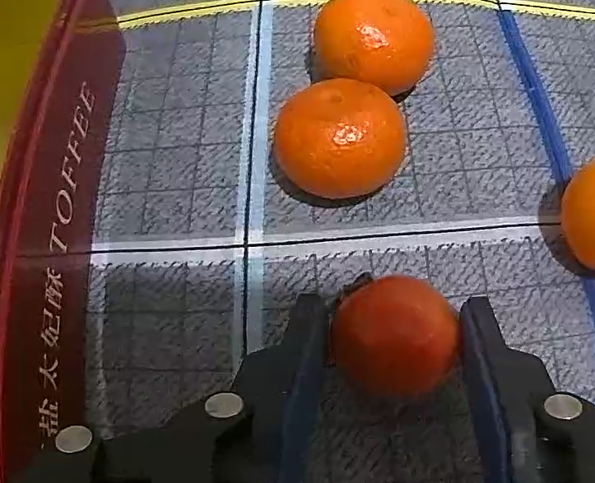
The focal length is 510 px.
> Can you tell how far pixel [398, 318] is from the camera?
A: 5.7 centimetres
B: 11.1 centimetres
B
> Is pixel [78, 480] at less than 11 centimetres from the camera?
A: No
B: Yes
B
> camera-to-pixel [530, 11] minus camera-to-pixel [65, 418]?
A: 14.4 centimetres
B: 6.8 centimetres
B
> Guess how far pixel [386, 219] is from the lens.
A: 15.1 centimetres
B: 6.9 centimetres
A
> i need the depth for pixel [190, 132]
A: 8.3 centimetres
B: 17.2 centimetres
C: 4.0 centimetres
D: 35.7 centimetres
B
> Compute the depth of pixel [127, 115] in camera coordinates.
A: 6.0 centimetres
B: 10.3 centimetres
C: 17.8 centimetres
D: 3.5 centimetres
C
